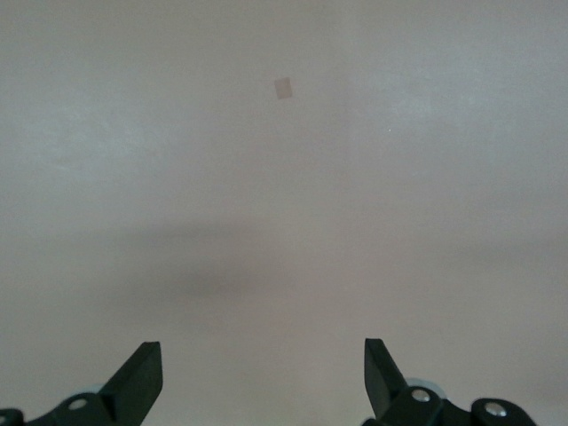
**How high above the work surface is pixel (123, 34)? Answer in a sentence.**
It's 0.0 in up.

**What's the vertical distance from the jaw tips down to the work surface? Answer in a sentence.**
I'd estimate 16.0 in.

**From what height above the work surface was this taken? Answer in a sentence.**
It's 21.9 in up.

